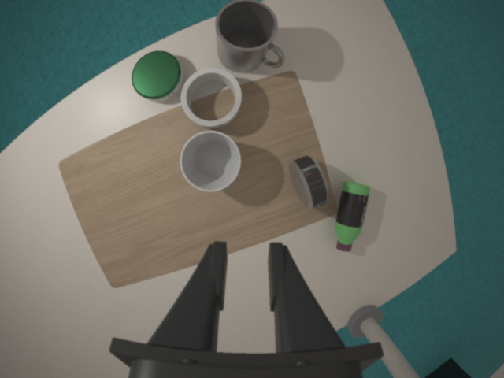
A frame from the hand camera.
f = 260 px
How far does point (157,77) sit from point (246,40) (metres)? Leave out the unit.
0.17
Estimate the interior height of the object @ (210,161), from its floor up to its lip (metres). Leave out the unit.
0.07
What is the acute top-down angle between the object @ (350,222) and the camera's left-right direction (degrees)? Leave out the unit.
82
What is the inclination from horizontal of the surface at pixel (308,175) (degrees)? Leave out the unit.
28
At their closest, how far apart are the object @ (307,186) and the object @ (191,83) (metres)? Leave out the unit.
0.12
